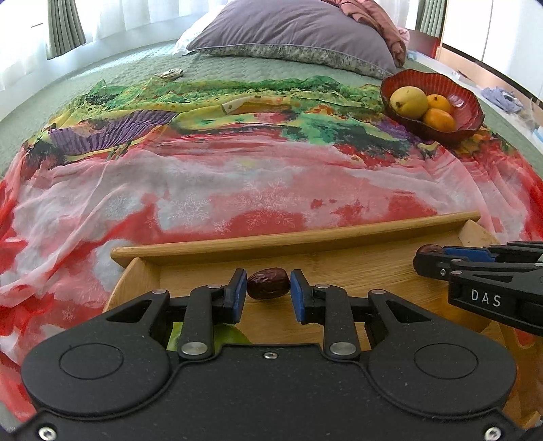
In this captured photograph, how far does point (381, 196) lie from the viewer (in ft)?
0.868

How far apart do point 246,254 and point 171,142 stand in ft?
0.677

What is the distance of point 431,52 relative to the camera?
1.165 meters

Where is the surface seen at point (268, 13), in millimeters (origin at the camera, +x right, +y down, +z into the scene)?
(-7, -631, 611)

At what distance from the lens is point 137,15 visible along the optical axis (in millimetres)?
935

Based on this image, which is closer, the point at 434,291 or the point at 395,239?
the point at 434,291

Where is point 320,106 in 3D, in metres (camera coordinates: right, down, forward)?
(0.084, -0.182, 0.394)

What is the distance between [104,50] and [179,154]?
1469 mm

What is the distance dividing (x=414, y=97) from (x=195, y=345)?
47.4cm

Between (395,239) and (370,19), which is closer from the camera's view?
(395,239)

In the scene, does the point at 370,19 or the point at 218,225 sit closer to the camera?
the point at 218,225

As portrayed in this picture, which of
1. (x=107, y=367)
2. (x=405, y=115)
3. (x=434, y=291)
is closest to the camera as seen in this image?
(x=107, y=367)

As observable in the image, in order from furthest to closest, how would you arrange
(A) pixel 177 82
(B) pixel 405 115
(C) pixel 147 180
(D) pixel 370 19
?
(D) pixel 370 19
(A) pixel 177 82
(B) pixel 405 115
(C) pixel 147 180

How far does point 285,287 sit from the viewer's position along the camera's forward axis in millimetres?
153

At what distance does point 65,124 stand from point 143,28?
1084mm

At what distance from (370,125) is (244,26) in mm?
575

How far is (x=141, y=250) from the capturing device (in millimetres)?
182

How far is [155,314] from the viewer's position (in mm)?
75

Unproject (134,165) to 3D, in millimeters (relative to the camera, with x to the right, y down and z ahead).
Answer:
(-161, -57, 268)

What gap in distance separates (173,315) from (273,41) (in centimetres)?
77.8

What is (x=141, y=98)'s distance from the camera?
446 millimetres

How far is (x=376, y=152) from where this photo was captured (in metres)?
0.318

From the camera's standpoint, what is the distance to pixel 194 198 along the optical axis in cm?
25.4
